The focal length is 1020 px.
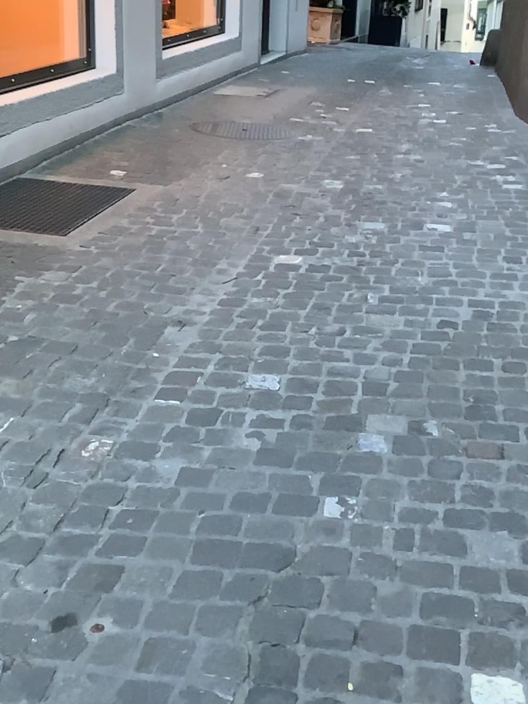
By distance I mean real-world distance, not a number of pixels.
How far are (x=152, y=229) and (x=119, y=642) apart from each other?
8.92 feet

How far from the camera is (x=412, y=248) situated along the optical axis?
13.7ft

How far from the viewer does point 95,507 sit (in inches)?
92.6

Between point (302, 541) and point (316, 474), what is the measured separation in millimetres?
295

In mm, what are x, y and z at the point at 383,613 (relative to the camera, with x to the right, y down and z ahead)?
(227, 495, 1969)

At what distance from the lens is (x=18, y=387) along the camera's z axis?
2894 mm

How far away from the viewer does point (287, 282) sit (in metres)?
3.78

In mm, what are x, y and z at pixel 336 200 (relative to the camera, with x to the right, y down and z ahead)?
(348, -734, 4910)

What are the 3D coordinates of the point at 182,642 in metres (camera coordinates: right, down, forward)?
(-0.15, 0.53, 1.90)

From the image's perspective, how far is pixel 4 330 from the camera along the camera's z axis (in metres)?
3.28

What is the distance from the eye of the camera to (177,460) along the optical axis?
2558mm

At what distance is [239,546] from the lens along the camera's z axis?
7.21 feet

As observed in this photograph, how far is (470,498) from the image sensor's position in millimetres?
2356

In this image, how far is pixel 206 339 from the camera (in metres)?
3.26
